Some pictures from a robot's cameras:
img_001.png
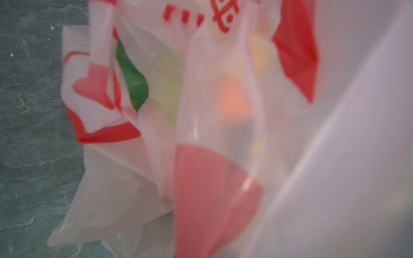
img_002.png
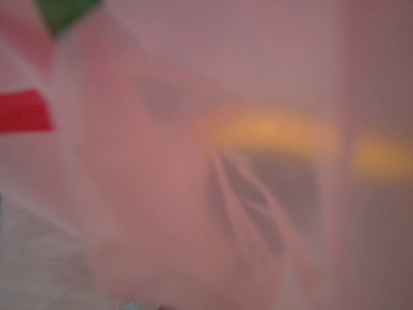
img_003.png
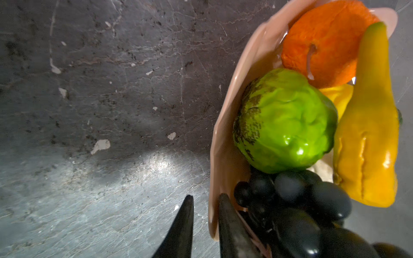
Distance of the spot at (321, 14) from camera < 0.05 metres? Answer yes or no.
No

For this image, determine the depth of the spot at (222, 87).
0.148 metres

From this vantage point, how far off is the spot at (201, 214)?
0.166 metres

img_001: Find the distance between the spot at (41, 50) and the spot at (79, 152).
0.135 metres

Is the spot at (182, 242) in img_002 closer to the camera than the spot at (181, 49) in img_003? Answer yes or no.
No

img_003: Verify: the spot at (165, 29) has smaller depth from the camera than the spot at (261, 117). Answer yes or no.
No

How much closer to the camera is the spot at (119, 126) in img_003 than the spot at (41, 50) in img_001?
0.076 metres

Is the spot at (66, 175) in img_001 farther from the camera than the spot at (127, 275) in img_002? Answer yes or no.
Yes

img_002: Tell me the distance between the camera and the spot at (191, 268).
0.149 metres

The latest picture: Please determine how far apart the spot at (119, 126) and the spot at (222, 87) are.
0.098 metres

